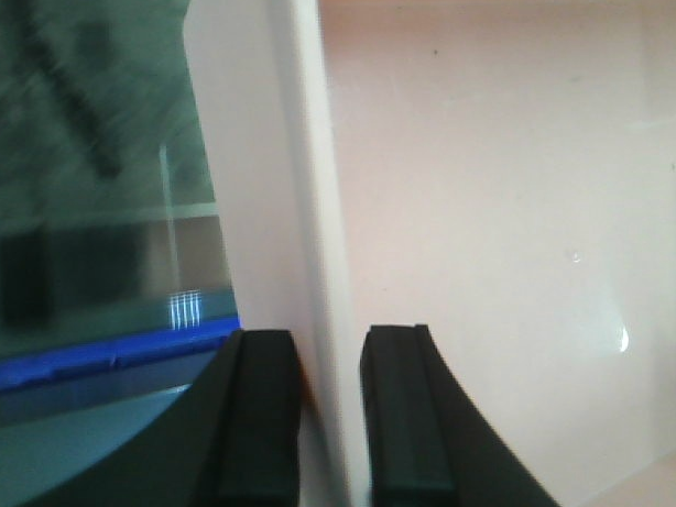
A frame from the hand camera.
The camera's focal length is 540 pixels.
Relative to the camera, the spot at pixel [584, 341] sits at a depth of 24.2 cm.
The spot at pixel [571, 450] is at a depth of 24.5 cm.
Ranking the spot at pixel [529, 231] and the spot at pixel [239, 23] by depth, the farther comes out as the spot at pixel [529, 231].
